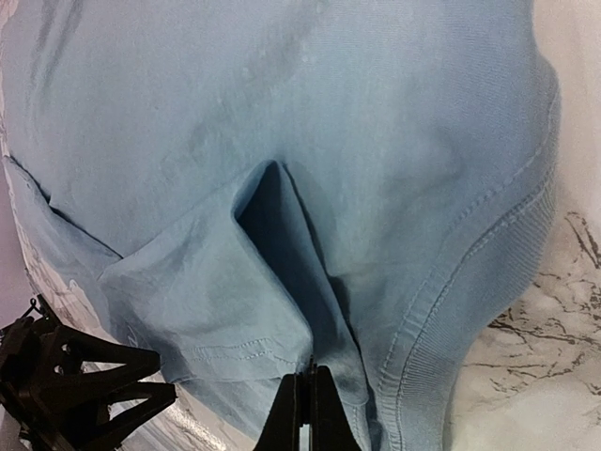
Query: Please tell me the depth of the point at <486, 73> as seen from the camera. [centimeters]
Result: 7
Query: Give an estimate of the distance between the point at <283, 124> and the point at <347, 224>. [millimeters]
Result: 40
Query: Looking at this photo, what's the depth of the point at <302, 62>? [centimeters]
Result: 10
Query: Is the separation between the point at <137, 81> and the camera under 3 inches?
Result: no
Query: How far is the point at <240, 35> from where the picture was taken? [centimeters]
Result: 11
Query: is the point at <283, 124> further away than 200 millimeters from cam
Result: no
